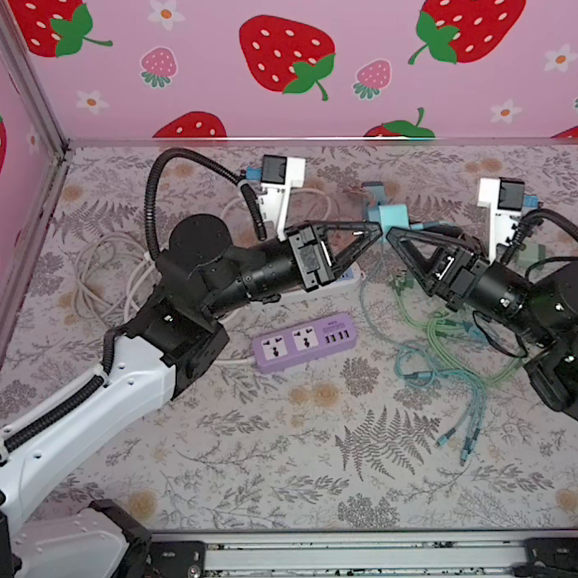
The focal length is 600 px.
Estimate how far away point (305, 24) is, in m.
1.076
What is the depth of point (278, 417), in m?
0.886
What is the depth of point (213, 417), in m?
0.887
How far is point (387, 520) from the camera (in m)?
0.797
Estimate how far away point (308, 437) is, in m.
0.872
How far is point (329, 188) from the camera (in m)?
1.167
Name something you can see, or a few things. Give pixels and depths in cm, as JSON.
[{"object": "purple power strip", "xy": [294, 346], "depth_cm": 92.6}]
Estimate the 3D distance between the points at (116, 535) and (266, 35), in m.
0.810
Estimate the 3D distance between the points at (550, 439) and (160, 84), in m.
0.909
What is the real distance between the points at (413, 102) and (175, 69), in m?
0.466
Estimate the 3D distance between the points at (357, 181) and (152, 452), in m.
0.593
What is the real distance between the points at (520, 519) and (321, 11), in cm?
83.5
